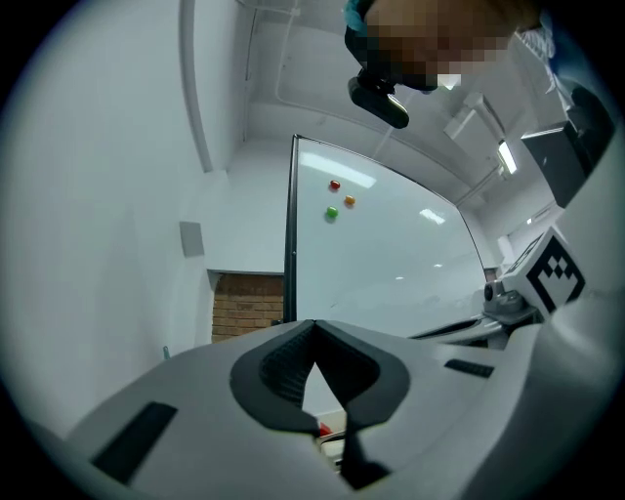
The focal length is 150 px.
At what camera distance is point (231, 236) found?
977mm

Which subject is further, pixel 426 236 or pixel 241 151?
pixel 241 151

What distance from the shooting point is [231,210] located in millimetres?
1051

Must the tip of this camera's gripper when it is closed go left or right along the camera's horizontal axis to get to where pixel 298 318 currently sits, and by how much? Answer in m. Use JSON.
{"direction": "left", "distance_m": 0.032}

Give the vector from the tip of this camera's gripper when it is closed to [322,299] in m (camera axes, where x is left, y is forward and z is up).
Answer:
(-0.008, 0.137, -0.032)

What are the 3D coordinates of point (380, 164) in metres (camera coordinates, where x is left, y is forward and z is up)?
(-0.290, 0.554, 0.369)

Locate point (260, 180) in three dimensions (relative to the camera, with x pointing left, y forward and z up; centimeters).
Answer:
(48.8, 124.2, 64.3)

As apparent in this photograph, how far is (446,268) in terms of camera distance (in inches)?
16.49

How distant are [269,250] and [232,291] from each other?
394 millimetres

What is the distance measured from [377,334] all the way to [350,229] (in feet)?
0.92

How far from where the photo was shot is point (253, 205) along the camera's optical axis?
1121 millimetres

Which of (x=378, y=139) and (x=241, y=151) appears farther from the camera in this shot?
(x=378, y=139)

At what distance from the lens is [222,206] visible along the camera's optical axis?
1033mm

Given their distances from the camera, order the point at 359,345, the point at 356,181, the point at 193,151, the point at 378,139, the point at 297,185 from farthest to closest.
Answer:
1. the point at 378,139
2. the point at 193,151
3. the point at 356,181
4. the point at 297,185
5. the point at 359,345

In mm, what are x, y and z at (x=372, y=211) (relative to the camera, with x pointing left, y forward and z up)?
(-165, 387, 107)

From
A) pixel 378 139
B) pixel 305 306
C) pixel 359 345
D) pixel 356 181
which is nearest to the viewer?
pixel 359 345

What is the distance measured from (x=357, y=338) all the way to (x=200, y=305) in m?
0.99

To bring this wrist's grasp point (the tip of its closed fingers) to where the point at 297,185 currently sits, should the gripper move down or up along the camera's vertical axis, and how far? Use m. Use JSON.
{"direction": "up", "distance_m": 0.210}

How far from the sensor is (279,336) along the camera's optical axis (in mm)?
75

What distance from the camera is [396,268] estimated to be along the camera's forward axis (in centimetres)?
33.2

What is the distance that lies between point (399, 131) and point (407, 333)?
8.151 ft

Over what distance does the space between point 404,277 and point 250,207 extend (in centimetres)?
114.4

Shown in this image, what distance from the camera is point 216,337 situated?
2.571 feet

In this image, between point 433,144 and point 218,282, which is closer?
point 218,282

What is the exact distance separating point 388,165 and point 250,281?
2.43 m

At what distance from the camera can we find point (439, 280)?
375mm

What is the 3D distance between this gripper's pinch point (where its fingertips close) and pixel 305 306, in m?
0.13
